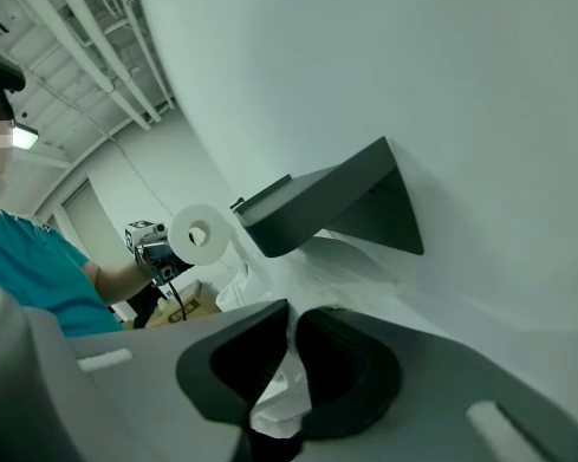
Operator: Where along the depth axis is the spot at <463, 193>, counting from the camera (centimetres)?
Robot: 6.8cm
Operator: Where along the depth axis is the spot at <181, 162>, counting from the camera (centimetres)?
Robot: 192.8cm
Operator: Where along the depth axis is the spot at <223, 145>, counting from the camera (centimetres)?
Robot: 60.4cm
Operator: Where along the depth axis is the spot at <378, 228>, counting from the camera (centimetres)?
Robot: 15.2cm
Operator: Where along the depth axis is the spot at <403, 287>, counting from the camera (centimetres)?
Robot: 17.5cm
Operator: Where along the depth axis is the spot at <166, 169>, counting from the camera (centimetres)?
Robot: 190.2cm
